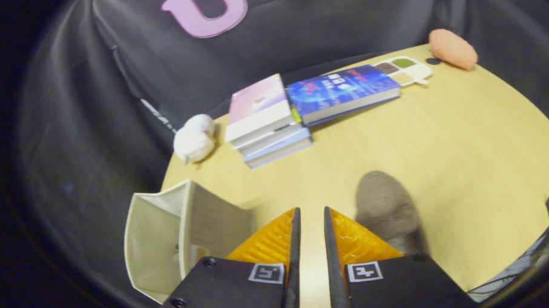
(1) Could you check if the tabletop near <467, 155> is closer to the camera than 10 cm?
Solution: No.
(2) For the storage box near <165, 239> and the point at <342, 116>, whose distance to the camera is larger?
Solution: point at <342, 116>
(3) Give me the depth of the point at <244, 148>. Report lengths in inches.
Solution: 17.9
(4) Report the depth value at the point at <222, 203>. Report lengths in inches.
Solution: 12.4
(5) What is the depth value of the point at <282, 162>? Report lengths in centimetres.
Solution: 45.7
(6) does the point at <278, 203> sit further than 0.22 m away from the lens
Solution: Yes.
